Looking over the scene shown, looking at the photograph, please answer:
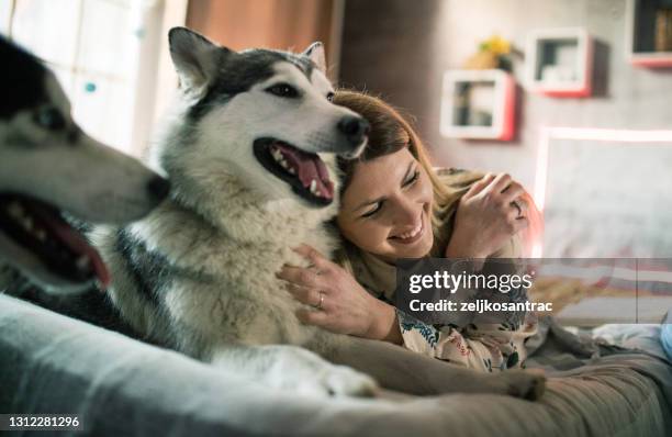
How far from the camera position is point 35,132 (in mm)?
642

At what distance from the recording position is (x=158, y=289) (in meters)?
0.91

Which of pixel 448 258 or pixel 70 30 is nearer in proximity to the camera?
pixel 448 258

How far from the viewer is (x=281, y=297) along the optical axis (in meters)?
0.91

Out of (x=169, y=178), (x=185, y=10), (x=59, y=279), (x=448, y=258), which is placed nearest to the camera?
(x=59, y=279)

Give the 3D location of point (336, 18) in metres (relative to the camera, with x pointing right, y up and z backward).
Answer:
(0.00, 1.27, -3.75)

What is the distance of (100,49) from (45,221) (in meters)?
1.96

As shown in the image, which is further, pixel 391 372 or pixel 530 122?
pixel 530 122

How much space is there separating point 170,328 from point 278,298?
17 centimetres

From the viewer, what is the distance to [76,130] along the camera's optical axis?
0.69m

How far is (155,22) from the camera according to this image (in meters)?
2.54

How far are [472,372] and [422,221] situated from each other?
33 cm

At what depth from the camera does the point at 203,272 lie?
35.0 inches

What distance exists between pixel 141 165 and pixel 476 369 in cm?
59

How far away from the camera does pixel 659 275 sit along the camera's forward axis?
1.41 m

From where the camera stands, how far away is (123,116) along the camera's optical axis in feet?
8.21

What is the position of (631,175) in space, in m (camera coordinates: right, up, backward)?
(1.47, 0.22, -2.94)

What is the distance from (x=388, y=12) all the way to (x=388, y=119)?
9.06 feet

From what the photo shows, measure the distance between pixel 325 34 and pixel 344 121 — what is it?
292 cm

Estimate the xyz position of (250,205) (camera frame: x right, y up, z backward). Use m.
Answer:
(-0.13, 0.02, -0.92)

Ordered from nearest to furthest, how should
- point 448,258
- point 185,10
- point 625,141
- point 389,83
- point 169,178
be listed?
1. point 169,178
2. point 448,258
3. point 185,10
4. point 625,141
5. point 389,83

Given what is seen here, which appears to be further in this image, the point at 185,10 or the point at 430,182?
the point at 185,10

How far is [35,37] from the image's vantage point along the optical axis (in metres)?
2.05
